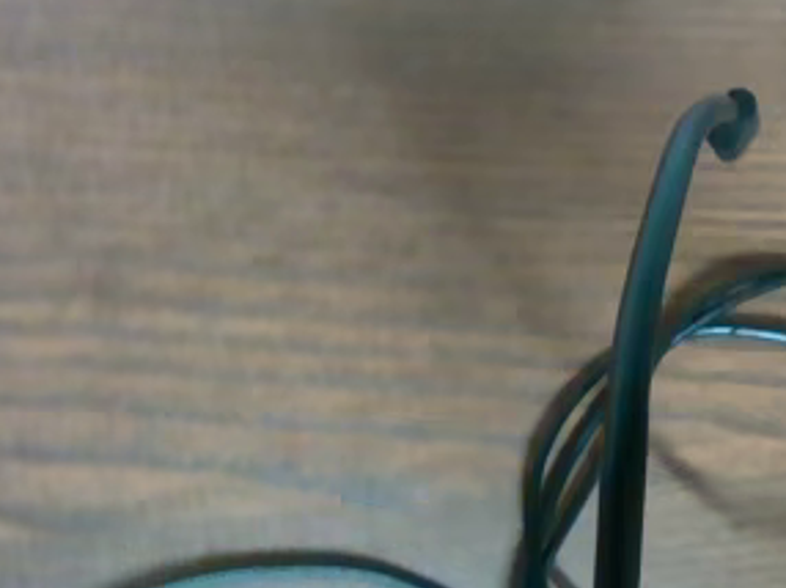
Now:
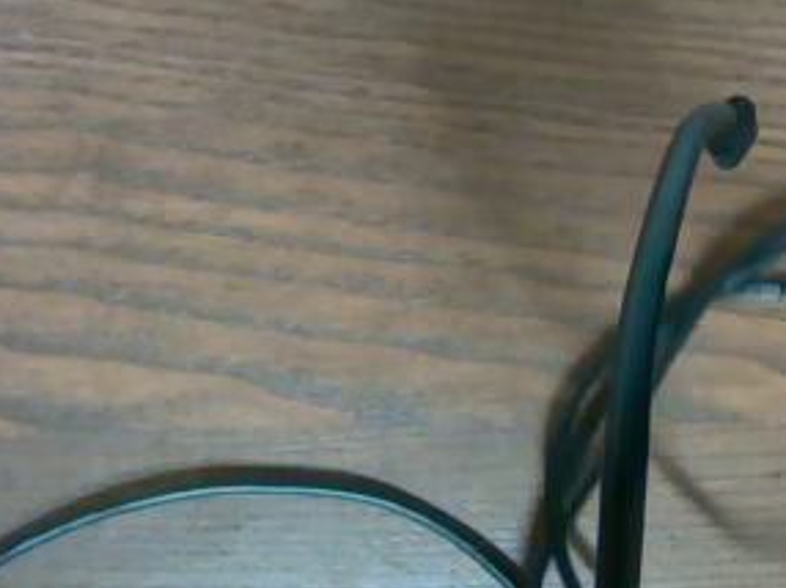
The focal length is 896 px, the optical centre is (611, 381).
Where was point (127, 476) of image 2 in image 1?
[134, 571]
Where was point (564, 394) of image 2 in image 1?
[533, 462]
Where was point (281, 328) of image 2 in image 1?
[270, 424]
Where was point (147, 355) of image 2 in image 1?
[147, 458]
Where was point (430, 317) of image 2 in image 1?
[405, 404]
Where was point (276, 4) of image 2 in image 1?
[250, 132]
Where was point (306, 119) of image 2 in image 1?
[283, 233]
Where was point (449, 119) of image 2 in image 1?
[413, 223]
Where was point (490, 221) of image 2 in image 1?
[456, 312]
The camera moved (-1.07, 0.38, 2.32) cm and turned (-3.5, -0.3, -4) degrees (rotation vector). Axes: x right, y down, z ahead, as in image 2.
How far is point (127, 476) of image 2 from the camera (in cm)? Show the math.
Match in image 1: (134, 571)
Lens distortion: small
Corrected for the turn = (134, 571) rotated by (3.5, 0.3, 4) degrees = (135, 481)
Disparity in x = 135 − 127 = 8 px, too small to triangulate
Estimated depth ≈ 24.4 cm
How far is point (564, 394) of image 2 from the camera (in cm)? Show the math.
Match in image 1: (533, 462)
Lens distortion: small
Corrected for the turn = (533, 462) rotated by (3.5, 0.3, 4) degrees = (534, 402)
Disparity in x = 534 − 564 = -30 px
Pixels from centre = 534 − 611 = -77 px
Depth = (focal length × move right − pixels from centre × move ahead) / disparity = (896 × (-1.07) − (-77) × 2.32) / (-30) = (-958.72 − (-178.64)) / (-30) = -780.08 / (-30) = 26.0 cm
